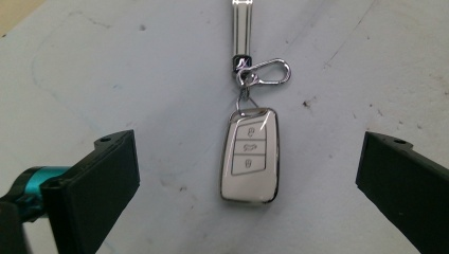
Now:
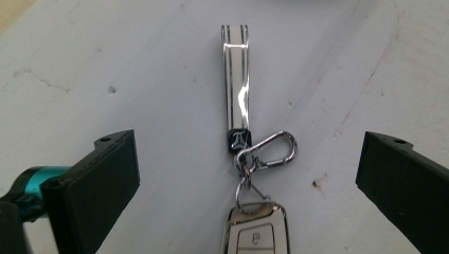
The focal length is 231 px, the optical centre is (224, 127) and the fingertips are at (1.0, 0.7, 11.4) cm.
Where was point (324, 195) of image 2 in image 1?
[313, 113]
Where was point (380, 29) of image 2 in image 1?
out of view
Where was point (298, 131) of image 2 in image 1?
[292, 63]
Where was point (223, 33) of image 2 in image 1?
out of view
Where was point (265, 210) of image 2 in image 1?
[260, 112]
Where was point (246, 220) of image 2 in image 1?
[244, 119]
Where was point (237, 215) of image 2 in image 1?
[237, 115]
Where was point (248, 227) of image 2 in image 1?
[245, 123]
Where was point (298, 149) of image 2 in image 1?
[291, 75]
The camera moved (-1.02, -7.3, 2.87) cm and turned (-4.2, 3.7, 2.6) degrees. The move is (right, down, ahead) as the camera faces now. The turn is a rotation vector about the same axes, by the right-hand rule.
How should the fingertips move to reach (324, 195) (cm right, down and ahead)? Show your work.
In image 1: (313, 113)
Lens distortion: small
Without the rotation = (313, 113) rotated by (4.2, -3.7, -2.6) degrees = (296, 93)
Disparity in y = 93 - 195 = -102 px
Pixels from centre = 93 - 127 = -34 px
Depth = (focal length * move down - pixels from centre * move ahead) / disparity = (231 * (-7.3) - (-34) * 2.87) / (-102) = (-1686.3 - (-97.58)) / (-102) = -1588.72 / (-102) = 15.6 cm
Right of the camera = (x - centre x) * depth / focal length = (324 - 224) * 15.6 / 231 = 6.8 cm
Down from the camera = (y - centre y) * depth / focal length = (195 - 127) * 15.6 / 231 = 4.6 cm
Offset = (right, down, depth) - fingertips = (6.8, 4.6, 15.6) - (1.0, 0.7, 11.4) = (5.8, 3.9, 4.2) cm
Is that point where the fingertips would close? no
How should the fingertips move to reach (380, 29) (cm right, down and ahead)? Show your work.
In image 1: out of view, so can't triangulate
Depth by eye ≈ 18.1 cm
Right of the camera ≈ 12.4 cm
Down from the camera ≈ -7.8 cm
Offset = (right, down, depth) - fingertips = (12.4, -7.8, 18.1) - (1.0, 0.7, 11.4) = (11.4, -8.5, 6.7) cm
Is that point where the fingertips would close? no
